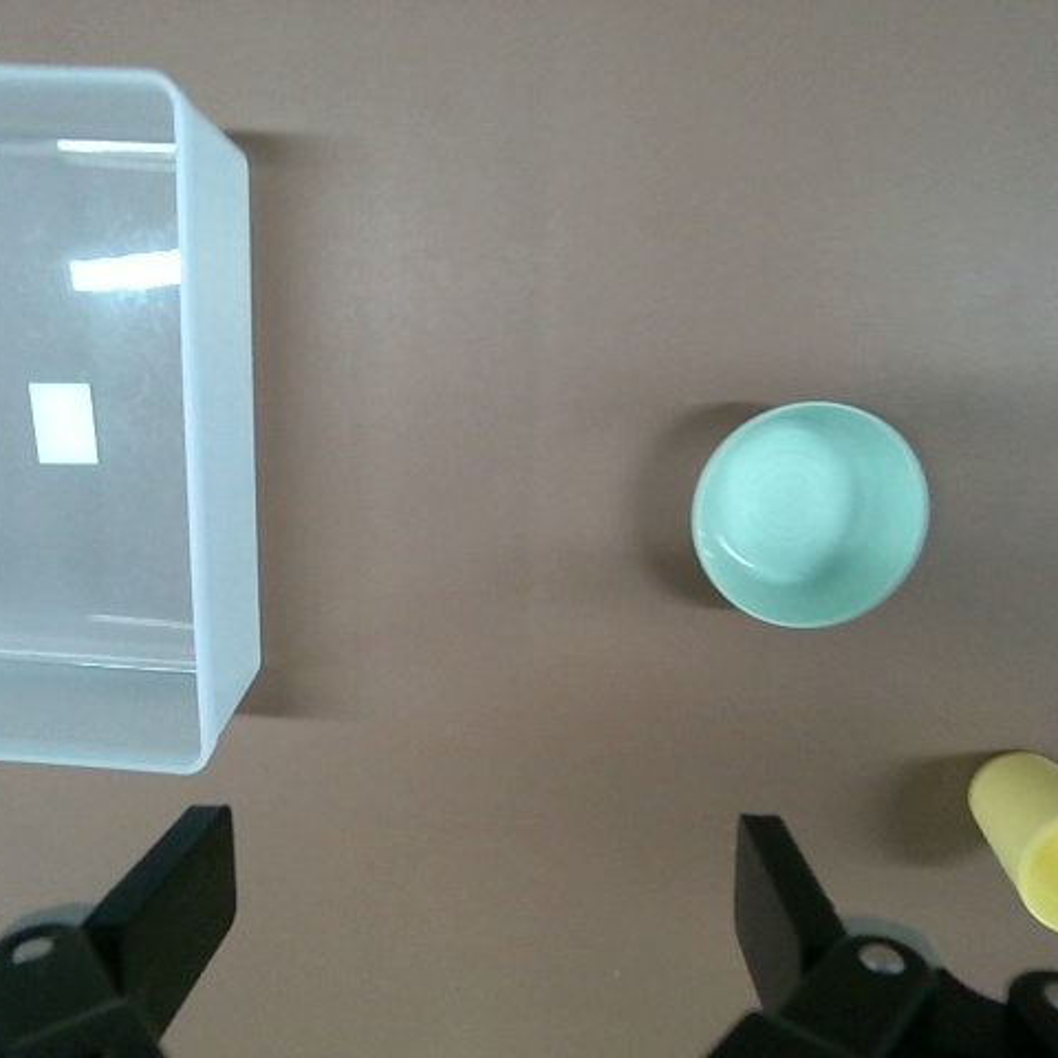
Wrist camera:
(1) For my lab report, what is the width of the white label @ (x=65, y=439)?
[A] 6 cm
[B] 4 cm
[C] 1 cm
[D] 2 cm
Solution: B
